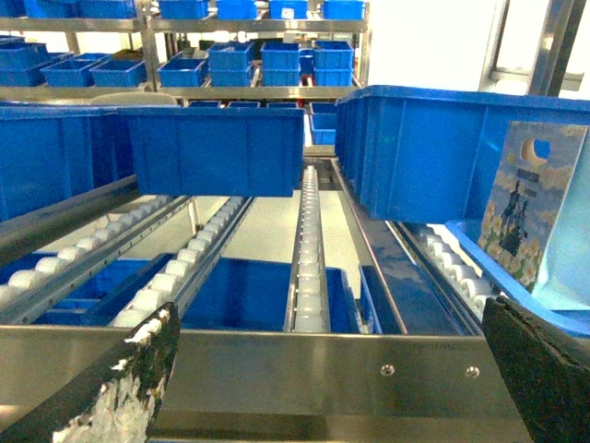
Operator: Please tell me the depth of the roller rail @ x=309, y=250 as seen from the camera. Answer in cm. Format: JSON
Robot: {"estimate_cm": 46.8}
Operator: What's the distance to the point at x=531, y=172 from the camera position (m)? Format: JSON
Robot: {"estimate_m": 0.338}
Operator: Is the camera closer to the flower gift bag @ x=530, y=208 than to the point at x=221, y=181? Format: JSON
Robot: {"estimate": true}
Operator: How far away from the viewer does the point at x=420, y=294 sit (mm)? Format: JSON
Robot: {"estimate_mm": 298}
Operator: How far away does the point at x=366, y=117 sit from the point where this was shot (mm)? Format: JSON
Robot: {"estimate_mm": 521}
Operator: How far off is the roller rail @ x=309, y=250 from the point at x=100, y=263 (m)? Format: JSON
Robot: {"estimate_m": 0.286}
